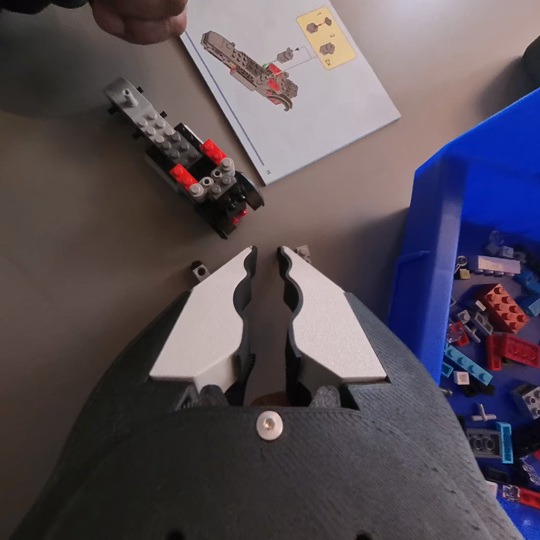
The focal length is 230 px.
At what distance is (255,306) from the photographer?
0.16 metres

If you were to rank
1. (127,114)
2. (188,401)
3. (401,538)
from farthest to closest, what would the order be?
(127,114) > (188,401) > (401,538)

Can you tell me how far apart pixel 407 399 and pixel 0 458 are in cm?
22.4

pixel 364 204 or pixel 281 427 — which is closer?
pixel 281 427

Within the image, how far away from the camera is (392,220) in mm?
173

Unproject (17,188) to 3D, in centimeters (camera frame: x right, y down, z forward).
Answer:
(-17.0, -5.5, 15.3)

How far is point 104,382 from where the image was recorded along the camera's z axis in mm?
62

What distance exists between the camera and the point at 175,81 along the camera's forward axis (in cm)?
17.0

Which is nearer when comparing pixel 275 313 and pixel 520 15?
pixel 275 313

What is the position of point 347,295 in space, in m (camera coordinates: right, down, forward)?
(0.033, 0.011, 0.095)

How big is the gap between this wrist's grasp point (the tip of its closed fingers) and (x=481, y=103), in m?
0.22

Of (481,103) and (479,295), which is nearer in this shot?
(479,295)

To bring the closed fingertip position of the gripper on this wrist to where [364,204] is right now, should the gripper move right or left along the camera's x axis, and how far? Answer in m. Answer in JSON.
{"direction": "right", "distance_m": 0.073}

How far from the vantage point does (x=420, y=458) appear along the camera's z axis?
0.152 feet

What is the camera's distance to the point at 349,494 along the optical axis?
0.136 ft

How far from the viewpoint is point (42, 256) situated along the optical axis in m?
0.15

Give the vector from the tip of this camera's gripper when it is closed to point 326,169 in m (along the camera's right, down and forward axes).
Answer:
(0.045, -0.062, 0.020)

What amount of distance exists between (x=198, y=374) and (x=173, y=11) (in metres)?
0.18

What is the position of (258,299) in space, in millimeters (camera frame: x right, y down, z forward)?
(-8, 20, 158)

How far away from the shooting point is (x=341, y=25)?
0.19 meters

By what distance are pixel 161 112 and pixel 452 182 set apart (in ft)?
0.65

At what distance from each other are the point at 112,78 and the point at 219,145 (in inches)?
3.62

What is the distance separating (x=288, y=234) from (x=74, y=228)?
14.6 centimetres

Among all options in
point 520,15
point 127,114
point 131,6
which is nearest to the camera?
point 131,6

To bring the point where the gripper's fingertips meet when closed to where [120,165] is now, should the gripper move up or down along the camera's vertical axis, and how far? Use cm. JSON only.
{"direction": "up", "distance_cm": 5.9}

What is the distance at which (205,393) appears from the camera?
0.06 meters

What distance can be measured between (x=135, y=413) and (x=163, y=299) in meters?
0.11
